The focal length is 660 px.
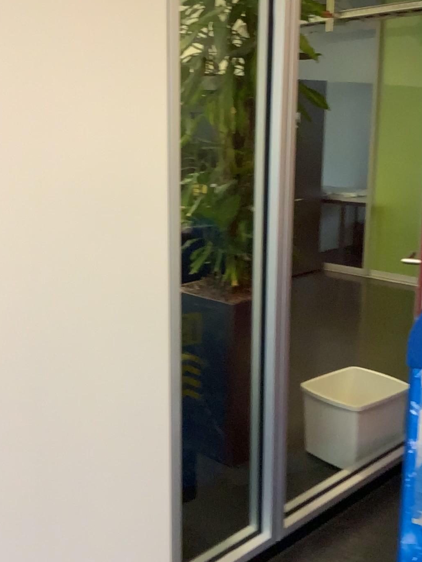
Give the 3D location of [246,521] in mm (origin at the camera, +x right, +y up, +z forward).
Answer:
(126, -872, 2457)

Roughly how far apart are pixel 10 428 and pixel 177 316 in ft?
2.50

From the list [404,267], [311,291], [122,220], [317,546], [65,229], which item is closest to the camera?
[65,229]

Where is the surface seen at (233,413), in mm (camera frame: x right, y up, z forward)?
(92, -540, 2753)

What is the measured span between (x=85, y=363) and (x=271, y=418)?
0.81m

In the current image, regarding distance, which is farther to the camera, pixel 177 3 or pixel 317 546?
pixel 317 546

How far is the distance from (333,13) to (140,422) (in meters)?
1.82

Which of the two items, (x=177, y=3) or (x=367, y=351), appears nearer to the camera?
(x=177, y=3)

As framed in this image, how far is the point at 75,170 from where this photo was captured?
146 cm

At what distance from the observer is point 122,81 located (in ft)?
4.96

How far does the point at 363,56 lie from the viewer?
2.59 meters

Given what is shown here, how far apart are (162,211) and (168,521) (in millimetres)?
875

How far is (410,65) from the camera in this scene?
2694mm

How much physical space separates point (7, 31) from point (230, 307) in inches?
64.6

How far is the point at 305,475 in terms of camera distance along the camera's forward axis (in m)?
2.74

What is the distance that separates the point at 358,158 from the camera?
2.71 meters

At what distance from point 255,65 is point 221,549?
1526 mm

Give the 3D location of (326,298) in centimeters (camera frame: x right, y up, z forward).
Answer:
(47, -7, 275)

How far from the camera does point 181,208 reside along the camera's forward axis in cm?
252

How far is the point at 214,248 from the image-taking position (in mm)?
2706

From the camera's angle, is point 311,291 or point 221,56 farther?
point 311,291

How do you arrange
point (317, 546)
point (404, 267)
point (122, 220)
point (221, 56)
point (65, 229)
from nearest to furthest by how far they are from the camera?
point (65, 229) < point (122, 220) < point (317, 546) < point (221, 56) < point (404, 267)

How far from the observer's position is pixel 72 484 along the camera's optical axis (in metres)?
1.61
